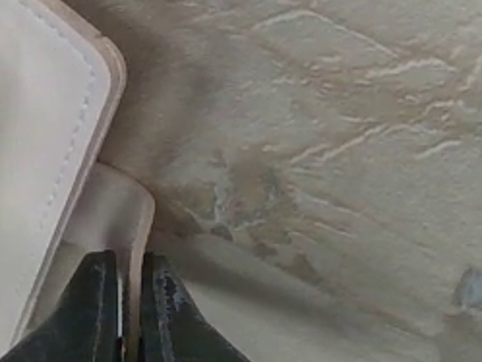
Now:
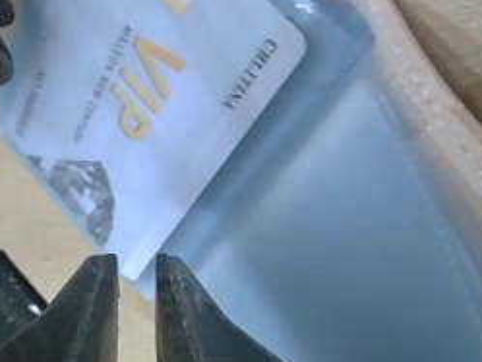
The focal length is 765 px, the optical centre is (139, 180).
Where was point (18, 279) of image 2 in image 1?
out of view
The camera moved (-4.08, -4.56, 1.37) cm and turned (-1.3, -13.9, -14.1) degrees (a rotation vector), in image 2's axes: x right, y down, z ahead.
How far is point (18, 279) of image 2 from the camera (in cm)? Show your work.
Match in image 1: out of view, so can't triangulate
Depth ≈ 25.3 cm
